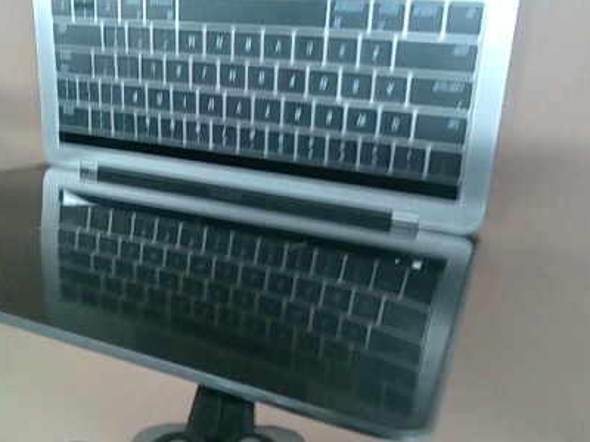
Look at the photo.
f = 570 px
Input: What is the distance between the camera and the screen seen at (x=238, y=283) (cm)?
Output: The depth of the screen seen at (x=238, y=283) is 20.6 centimeters.
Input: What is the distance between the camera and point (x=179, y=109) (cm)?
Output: The depth of point (x=179, y=109) is 35.5 centimeters.
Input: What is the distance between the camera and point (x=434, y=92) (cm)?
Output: The depth of point (x=434, y=92) is 29.6 centimeters.
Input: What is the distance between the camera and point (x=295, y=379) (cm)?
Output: The depth of point (x=295, y=379) is 14.0 centimeters.
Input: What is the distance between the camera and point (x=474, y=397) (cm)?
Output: The depth of point (x=474, y=397) is 35.2 centimeters.
